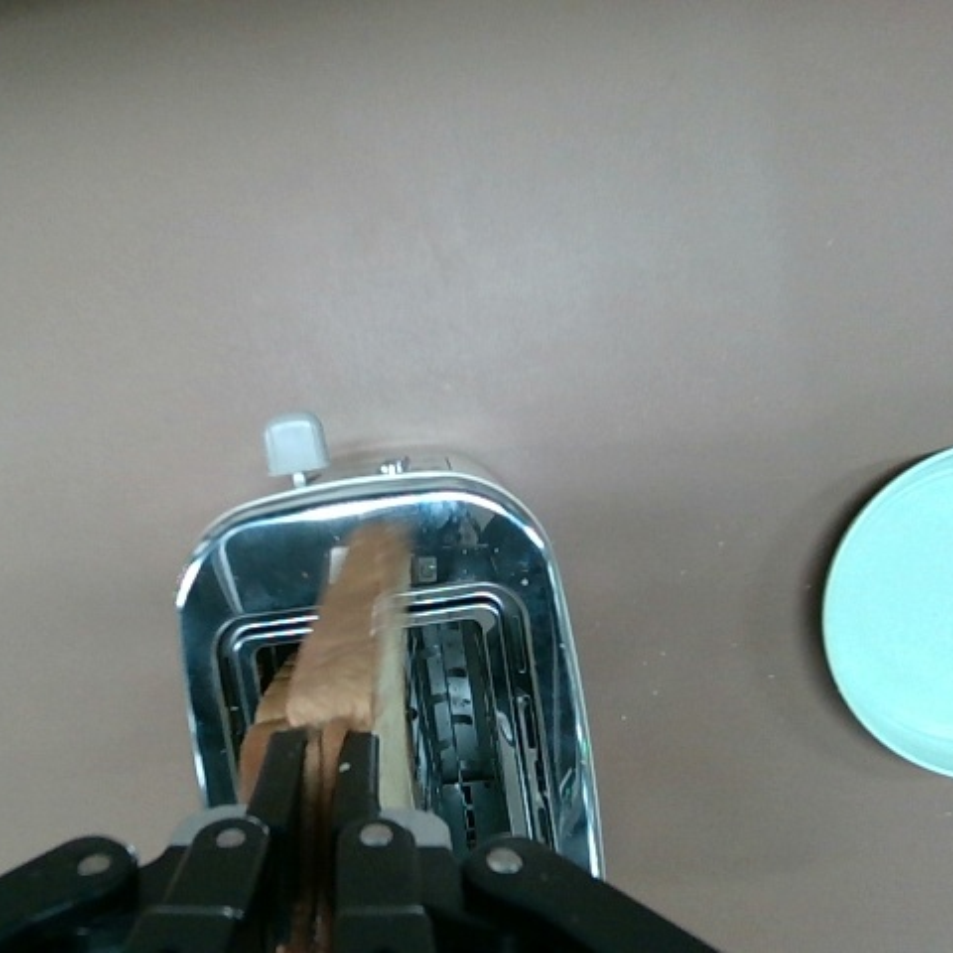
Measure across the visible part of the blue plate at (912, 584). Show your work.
Physical span ≈ 17.0 cm
Edge pixels: (910, 469), (910, 759)
Span in the image = 759 - 469 = 290 px
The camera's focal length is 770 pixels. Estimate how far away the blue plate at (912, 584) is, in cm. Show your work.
Distance = focal length × physical span / span in the image = 770 × 17.0 / 290 = 45.1 cm
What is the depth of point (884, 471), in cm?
44.8
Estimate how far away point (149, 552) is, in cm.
48.3
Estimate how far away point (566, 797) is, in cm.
30.0
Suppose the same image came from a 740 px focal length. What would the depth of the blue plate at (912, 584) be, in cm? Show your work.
Distance = focal length × physical span / span in the image = 740 × 17.0 / 290 = 43.4 cm
